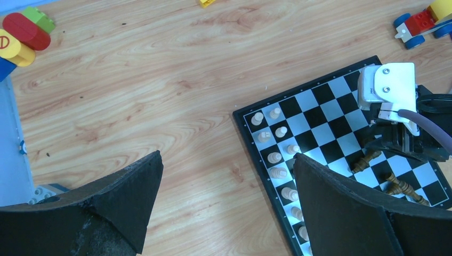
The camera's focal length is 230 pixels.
If I wanted my jaws lined up with the dark brown chessman located at column 399, row 186, how far would I slide sideways?
0.268 m right
Figure out the distance from the fingertips to the board located at column 322, row 117.
Approx. 0.291 m
how far do I still have to push forward to be even with the dark brown chessman located at column 399, row 186
Approx. 0.077 m
In order to align with the yellow block located at column 16, row 53, should the arm translate left or right?
Left
